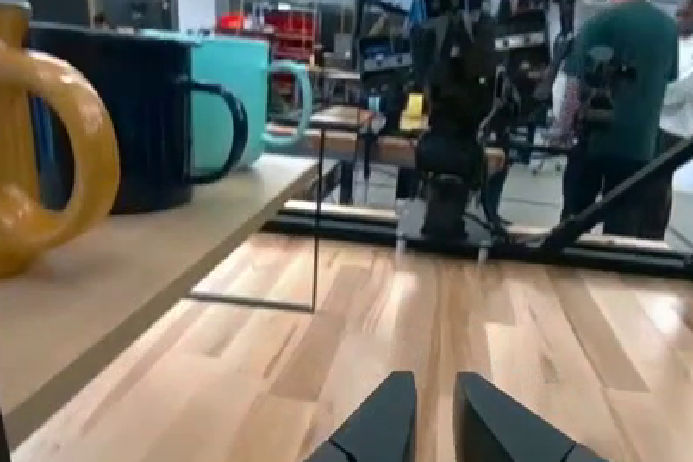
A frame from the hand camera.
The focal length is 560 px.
Input: What lateral offset separates the teal mug @ (233, 64) from the gripper's fingertips? Roughly is fine.
Output: My estimate is 12 centimetres to the left.
Input: The distance from the gripper fingertips to the black mug @ (133, 66) is what? Roughly is fine.
Output: Looks like 25 centimetres.
Input: From the camera's perspective on the wrist, up or down to point at the handle @ (37, 228)?
Output: I'd say up.
